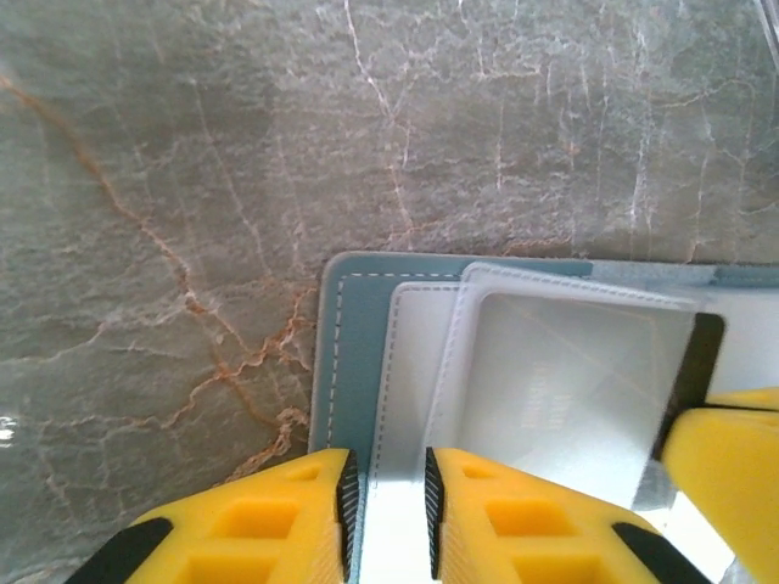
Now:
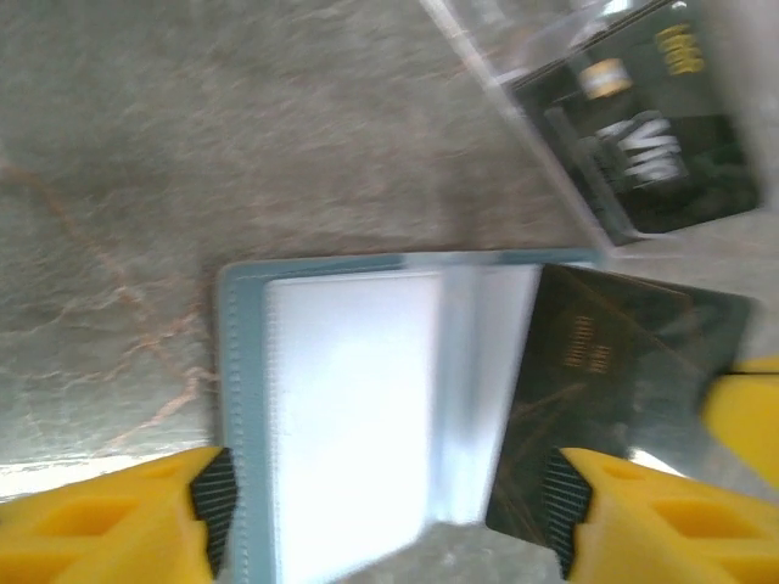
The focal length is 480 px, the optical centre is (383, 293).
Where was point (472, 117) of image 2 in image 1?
[715, 43]
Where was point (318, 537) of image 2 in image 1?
out of view
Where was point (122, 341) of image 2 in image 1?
[187, 372]
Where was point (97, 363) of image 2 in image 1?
[151, 403]
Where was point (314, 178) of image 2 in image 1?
[483, 129]
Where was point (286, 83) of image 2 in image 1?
out of view
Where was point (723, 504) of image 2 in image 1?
on the gripper
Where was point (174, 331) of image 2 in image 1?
[262, 358]
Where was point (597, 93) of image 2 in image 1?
out of view
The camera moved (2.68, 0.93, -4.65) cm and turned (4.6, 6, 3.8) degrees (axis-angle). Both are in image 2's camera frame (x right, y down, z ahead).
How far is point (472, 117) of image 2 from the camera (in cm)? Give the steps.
In image 1: (715, 43)
Lens distortion: small
Corrected for the turn = (715, 43) rotated by (-4.6, -6, -3.8) degrees = (621, 86)
Shift in x = 621 - 472 = 149 px
Pixels from centre = 621 - 383 = 238 px
Depth = (focal length * move right - pixels from centre * move ahead) / shift = (480 * 2.68 - 238 * (-4.65)) / 149 = (1286.4 - (-1106.7)) / 149 = 2393.1 / 149 = 16.1 cm
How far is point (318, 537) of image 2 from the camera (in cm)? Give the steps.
In image 1: out of view, so can't triangulate
Estimated depth ≈ 14.5 cm
